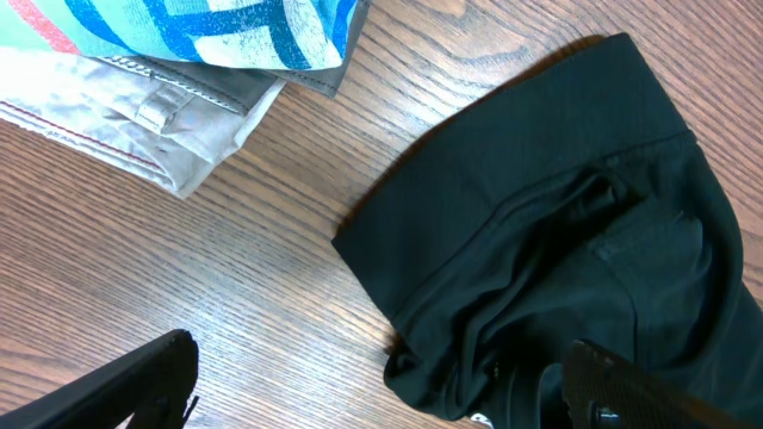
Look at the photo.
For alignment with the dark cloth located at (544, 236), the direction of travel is right.
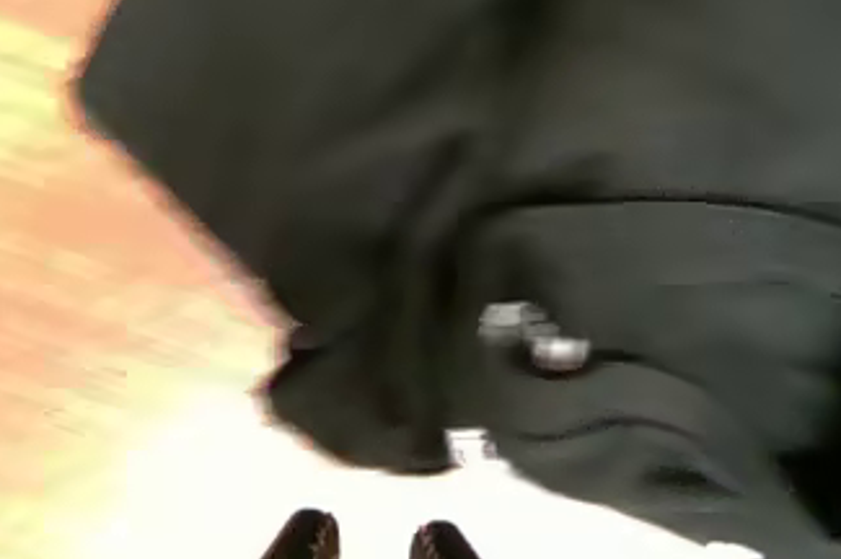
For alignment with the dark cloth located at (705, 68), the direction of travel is right.
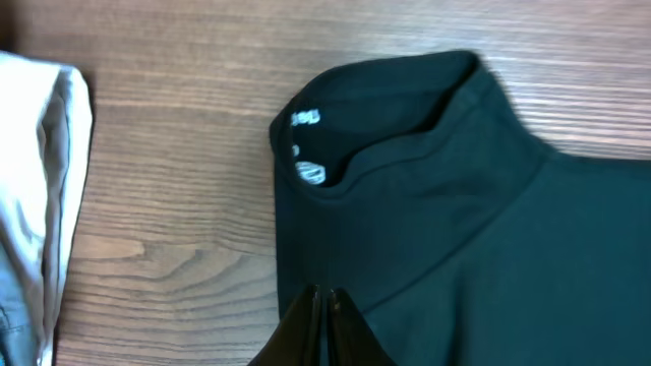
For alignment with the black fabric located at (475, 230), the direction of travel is right.
